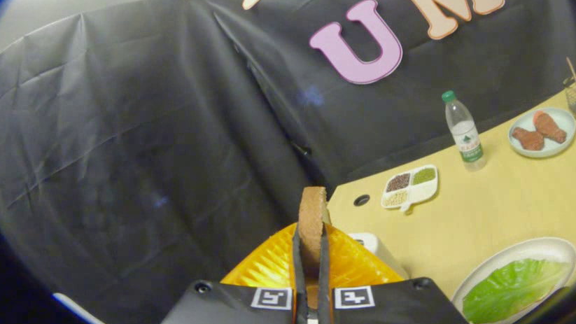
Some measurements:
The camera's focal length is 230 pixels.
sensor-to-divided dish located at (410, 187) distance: 577 mm
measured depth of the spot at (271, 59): 968 mm
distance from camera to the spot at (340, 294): 70 mm
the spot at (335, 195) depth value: 856 mm
